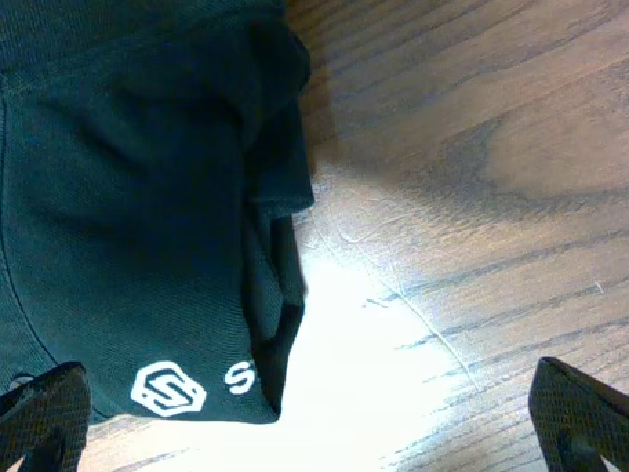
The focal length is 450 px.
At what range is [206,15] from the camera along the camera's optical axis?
0.13 meters

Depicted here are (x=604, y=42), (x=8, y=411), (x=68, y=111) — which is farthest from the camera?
(x=604, y=42)

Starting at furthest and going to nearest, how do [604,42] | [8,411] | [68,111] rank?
[604,42] > [68,111] > [8,411]

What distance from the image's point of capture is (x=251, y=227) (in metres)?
0.14

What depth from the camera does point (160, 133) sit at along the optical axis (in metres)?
0.13

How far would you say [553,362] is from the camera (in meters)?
0.09

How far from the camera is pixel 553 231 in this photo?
0.17m

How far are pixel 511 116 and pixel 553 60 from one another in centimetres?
2.5

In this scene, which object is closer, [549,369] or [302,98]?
[549,369]

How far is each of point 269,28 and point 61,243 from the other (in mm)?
88

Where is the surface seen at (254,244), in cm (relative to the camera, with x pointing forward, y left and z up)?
(14.0, 1.9, -0.3)

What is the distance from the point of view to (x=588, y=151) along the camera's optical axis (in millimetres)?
168

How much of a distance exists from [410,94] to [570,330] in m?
0.11

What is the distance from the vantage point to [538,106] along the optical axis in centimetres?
16.7

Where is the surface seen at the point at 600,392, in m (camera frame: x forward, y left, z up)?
(0.076, -0.049, -0.027)

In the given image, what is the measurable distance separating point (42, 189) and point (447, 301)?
148 mm

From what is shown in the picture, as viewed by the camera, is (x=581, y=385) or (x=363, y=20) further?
(x=363, y=20)

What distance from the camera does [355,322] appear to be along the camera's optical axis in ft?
0.61

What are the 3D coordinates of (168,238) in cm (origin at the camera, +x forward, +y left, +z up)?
(12.9, 4.2, -0.1)

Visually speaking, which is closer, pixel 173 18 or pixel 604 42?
pixel 173 18

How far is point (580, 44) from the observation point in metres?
0.16

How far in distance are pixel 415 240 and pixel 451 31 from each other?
0.261ft
